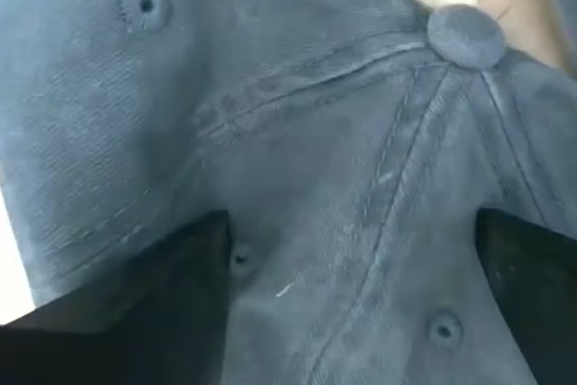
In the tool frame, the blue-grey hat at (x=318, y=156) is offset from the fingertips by 0.8 centimetres to the left, 1.9 centimetres up and 0.3 centimetres back.
